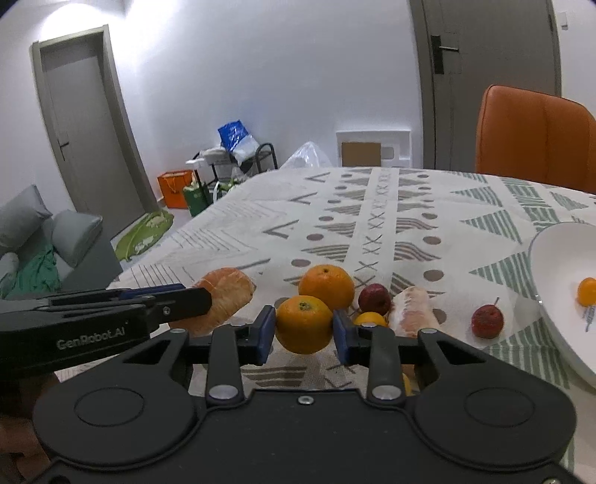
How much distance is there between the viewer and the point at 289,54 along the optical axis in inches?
55.99

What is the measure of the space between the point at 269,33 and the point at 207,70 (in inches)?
22.54

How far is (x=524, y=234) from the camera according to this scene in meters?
0.24

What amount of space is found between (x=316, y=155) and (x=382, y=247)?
141.3 cm

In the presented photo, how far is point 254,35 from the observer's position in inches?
55.28

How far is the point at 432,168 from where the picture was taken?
4.921ft

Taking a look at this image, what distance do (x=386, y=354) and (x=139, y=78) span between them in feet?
9.34

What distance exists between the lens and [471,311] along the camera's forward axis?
185mm

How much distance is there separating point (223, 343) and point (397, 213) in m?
0.28

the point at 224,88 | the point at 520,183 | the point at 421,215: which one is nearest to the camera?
the point at 421,215

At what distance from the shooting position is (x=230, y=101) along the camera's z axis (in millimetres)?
1754

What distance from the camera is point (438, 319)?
186 millimetres

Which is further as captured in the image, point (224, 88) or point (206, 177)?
point (206, 177)

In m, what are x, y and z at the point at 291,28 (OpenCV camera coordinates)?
(-0.092, -1.321, 1.309)

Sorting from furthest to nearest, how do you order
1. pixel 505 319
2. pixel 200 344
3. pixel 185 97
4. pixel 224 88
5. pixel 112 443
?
1. pixel 185 97
2. pixel 224 88
3. pixel 505 319
4. pixel 200 344
5. pixel 112 443

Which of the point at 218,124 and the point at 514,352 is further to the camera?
the point at 218,124

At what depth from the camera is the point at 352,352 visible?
9.3 centimetres

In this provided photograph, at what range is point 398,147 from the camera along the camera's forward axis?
4.938 ft

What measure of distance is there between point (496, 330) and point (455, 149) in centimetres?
154.8

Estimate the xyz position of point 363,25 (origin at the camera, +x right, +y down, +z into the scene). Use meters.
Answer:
(0.317, -1.231, 1.169)

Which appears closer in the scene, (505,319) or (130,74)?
(505,319)

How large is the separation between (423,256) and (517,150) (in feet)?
1.66

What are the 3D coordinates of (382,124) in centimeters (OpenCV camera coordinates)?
(44.8, -71.4, 148.8)
